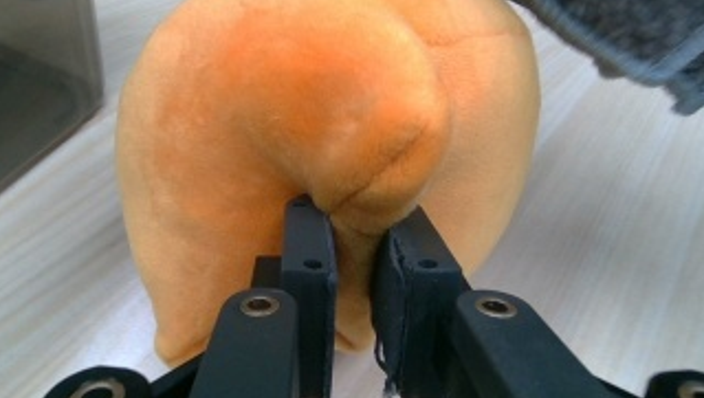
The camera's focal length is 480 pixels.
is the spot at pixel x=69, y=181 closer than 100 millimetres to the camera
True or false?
false

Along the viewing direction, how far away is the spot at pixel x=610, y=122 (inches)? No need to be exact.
12 inches from the camera.

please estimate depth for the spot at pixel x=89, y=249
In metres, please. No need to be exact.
It's about 0.18 metres away.

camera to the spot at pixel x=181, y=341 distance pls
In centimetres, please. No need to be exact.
13 centimetres.

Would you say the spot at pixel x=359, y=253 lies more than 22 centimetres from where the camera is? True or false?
false

